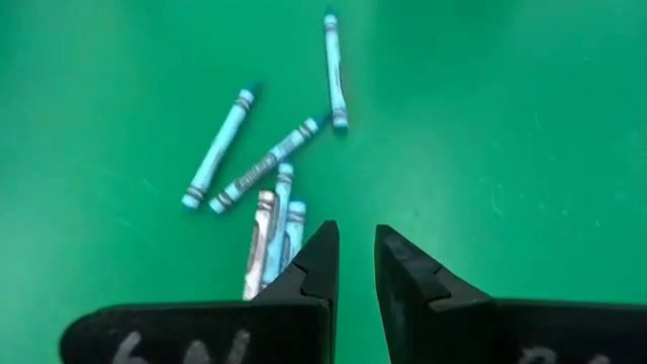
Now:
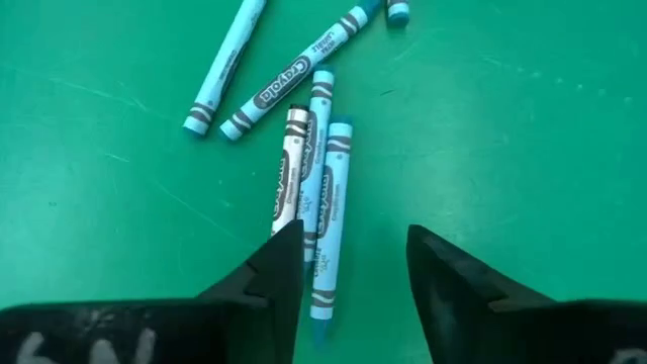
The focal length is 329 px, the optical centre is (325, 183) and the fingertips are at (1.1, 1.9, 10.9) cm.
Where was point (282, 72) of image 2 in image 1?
[255, 164]
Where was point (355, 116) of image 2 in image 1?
[308, 197]
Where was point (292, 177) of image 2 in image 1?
[261, 241]
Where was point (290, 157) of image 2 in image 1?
[260, 226]
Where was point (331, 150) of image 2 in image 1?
[290, 221]
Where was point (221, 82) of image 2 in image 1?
[211, 171]
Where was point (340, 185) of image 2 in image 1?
[295, 248]
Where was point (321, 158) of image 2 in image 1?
[283, 227]
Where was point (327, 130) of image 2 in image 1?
[287, 207]
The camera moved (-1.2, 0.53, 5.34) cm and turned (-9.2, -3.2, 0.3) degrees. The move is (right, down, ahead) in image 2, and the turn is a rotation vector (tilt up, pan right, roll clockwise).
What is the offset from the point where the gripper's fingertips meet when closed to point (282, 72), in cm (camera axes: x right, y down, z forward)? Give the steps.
In image 1: (255, 164)
Lens distortion: small
With the camera's turn undone = (255, 164) rotated by (9.2, 3.2, -0.3) degrees = (272, 111)
Disparity in y = 111 - 72 = 39 px
Pixels from centre = 111 - 183 = -72 px
Depth = (focal length * move down - pixels from centre * move ahead) / disparity = (329 * 0.53 - (-72) * 5.34) / 39 = (174.37 - (-384.48)) / 39 = 558.85 / 39 = 14.3 cm
Right of the camera = (x - centre x) * depth / focal length = (282 - 325) * 14.3 / 329 = -1.9 cm
Down from the camera = (y - centre y) * depth / focal length = (72 - 183) * 14.3 / 329 = -4.8 cm
From the fingertips = (right, down, depth) - fingertips = (-1.9, -4.8, 14.3) - (1.1, 1.9, 10.9) = (-3.0, -6.7, 3.4) cm
Between the fingers? no
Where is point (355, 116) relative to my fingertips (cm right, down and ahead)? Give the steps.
In image 1: (308, 197)
Lens distortion: small
With the camera's turn undone = (308, 197) rotated by (9.2, 3.2, -0.3) degrees = (326, 144)
Disparity in x = 326 - 355 = -29 px
Pixels from centre = 326 - 325 = 1 px
Depth = (focal length * move right - pixels from centre * move ahead) / disparity = (329 * (-1.2) - 1 * 5.34) / (-29) = (-394.8 - 5.34) / (-29) = -400.14 / (-29) = 13.8 cm
Right of the camera = (x - centre x) * depth / focal length = (355 - 325) * 13.8 / 329 = 1.3 cm
Down from the camera = (y - centre y) * depth / focal length = (116 - 183) * 13.8 / 329 = -2.8 cm
From the fingertips = (right, down, depth) - fingertips = (1.3, -2.8, 13.8) - (1.1, 1.9, 10.9) = (0.2, -4.7, 2.9) cm
Between the fingers? no
